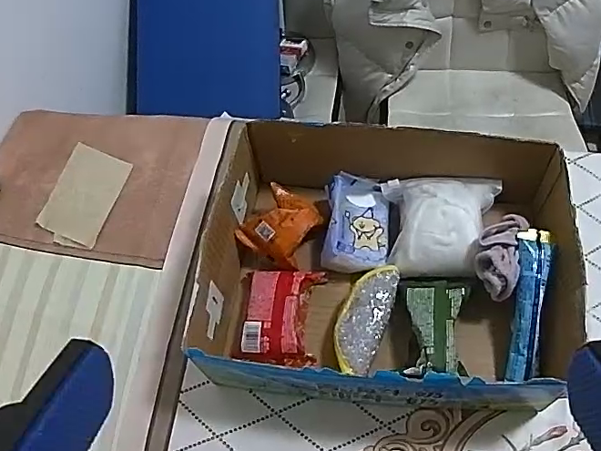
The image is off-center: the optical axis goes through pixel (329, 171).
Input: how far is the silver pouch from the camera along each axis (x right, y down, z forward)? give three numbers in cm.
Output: (2.8, 14.0, 49.9)
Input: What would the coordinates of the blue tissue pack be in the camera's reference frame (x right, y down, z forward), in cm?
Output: (2.2, 4.2, 57.4)
